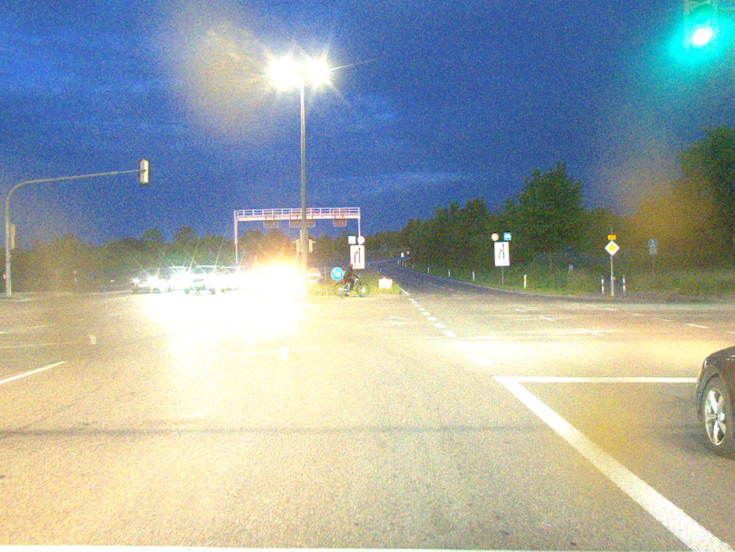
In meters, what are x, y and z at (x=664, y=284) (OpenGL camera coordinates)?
(17.50, -0.46, -47.55)

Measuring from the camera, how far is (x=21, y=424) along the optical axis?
8.33 m

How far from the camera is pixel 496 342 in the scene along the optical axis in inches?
696

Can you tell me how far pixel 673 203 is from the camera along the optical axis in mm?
58780

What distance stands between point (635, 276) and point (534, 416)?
1876 inches

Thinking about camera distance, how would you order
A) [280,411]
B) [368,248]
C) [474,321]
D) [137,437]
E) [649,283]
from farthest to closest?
[368,248] > [649,283] > [474,321] > [280,411] > [137,437]

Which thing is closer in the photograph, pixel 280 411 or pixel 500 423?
pixel 500 423

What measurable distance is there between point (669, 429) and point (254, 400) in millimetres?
4771

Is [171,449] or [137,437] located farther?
[137,437]

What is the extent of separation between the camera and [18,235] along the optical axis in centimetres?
4125

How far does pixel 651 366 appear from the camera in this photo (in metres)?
13.1

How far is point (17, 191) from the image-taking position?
134 ft

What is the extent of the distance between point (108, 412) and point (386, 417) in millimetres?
3002

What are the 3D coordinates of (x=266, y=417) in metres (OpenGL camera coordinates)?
(-1.05, -1.41, -8.59)

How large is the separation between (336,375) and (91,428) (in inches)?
189

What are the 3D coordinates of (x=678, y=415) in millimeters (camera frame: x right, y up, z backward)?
(3385, -1447, -8790)

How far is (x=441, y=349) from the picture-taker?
16.2m

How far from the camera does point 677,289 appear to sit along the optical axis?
151 ft

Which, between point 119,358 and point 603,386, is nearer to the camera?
point 603,386

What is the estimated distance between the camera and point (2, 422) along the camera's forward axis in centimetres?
844

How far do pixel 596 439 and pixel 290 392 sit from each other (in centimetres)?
425

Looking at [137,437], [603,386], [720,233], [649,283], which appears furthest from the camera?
[720,233]

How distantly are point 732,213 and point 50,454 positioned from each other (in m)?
54.4
